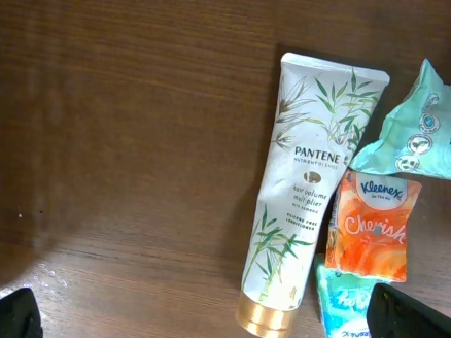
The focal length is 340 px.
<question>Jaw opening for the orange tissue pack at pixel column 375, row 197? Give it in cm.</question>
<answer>Just about 5 cm.</answer>
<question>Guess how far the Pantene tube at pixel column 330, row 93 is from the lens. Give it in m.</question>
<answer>It's roughly 0.23 m from the lens.</answer>
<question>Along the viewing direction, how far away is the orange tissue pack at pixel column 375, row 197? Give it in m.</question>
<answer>The orange tissue pack at pixel column 375, row 197 sits about 0.24 m away.</answer>
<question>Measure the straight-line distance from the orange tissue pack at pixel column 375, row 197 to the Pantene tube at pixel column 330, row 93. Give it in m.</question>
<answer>Straight line: 0.08 m.</answer>
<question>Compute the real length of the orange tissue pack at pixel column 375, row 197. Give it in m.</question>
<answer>I'd say 0.07 m.</answer>
